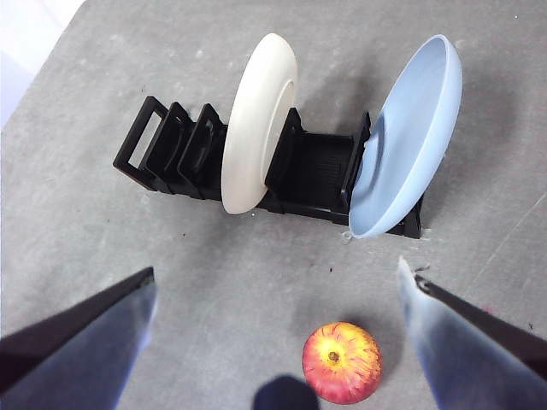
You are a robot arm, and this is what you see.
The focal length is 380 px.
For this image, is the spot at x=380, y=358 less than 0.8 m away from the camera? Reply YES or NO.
YES.
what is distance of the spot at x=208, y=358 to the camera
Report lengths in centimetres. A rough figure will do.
45
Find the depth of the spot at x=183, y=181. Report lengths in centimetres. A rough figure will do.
55
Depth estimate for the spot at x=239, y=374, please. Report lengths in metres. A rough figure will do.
0.43
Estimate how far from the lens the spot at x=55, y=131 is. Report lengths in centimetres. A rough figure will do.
74
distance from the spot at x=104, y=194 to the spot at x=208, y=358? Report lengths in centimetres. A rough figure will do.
33
